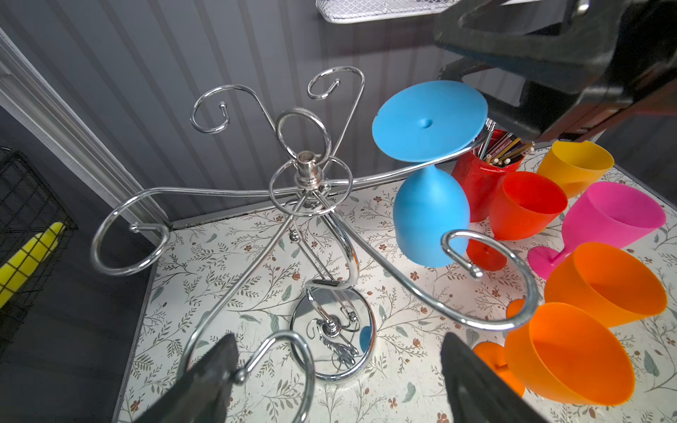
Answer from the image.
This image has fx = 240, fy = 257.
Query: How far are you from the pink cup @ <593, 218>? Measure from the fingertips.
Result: around 43.1 centimeters
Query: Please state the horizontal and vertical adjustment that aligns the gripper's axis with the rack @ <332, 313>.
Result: left: 0.7 centimeters, down: 24.8 centimeters
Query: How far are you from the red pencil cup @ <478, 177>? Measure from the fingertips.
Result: around 44.2 centimeters
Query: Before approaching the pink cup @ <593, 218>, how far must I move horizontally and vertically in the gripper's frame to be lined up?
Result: right: 36.0 centimeters, down: 6.8 centimeters
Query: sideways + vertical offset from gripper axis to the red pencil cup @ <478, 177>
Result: right: 26.1 centimeters, down: 5.4 centimeters
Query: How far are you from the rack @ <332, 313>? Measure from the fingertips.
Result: around 34.3 centimeters
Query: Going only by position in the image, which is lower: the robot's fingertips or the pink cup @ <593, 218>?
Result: the robot's fingertips
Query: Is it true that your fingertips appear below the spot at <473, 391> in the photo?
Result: no
